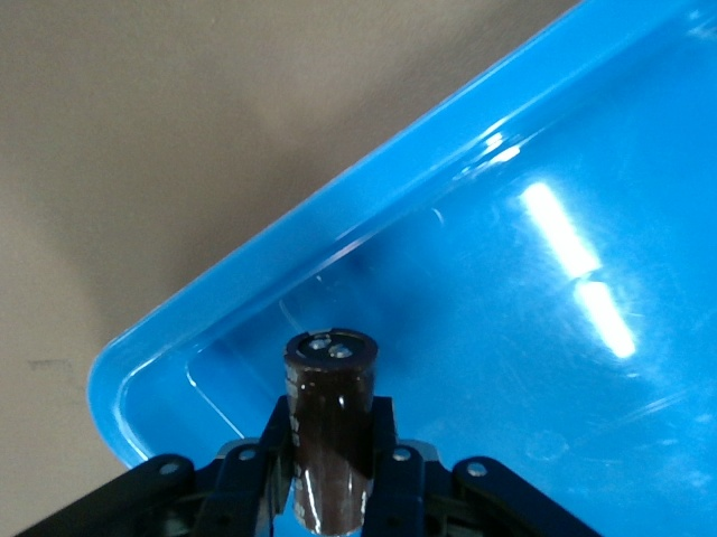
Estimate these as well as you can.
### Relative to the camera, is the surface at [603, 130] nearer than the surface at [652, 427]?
yes

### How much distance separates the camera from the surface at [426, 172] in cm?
approximately 10.8 centimetres

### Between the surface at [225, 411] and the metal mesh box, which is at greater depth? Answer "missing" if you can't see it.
missing

